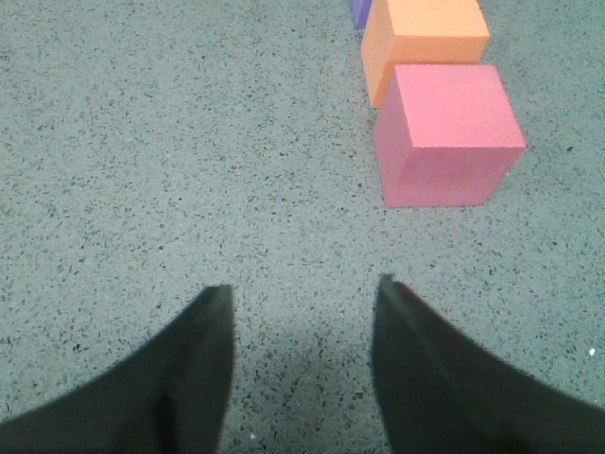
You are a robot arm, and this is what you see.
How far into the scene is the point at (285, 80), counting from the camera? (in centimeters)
32.7 cm
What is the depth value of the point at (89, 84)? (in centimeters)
31.1 cm
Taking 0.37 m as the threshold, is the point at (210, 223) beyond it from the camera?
no
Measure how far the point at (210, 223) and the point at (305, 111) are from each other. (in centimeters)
10.5 cm
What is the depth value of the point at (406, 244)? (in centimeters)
26.7 cm
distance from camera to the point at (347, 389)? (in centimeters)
22.2 cm
